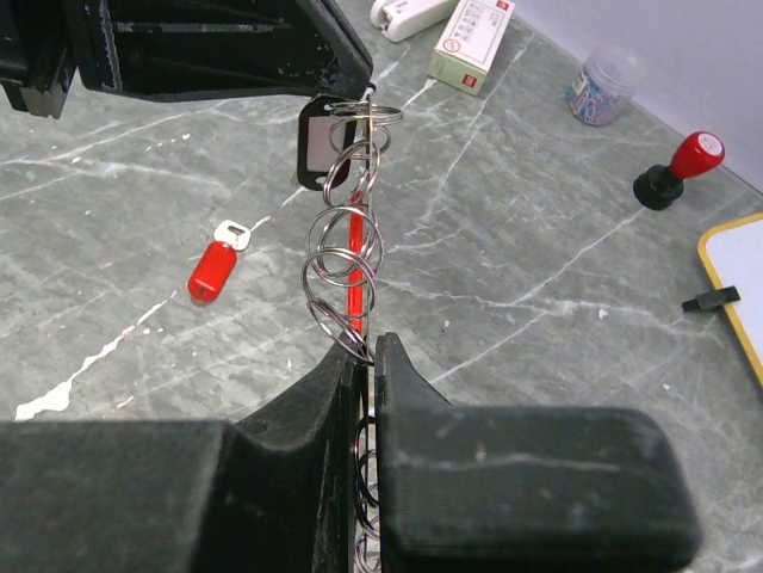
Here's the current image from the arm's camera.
If the camera moved only as far as the red fob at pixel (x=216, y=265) is away, would it still fall short of the black tag at pixel (x=316, y=154)?
no
If the red fob were moved to exactly where the black tag at pixel (x=316, y=154) is, would it look bigger in the photo?
yes
If the camera pans right, does the red fob leave the frame earlier or later than whatever is at the centre right now?
earlier
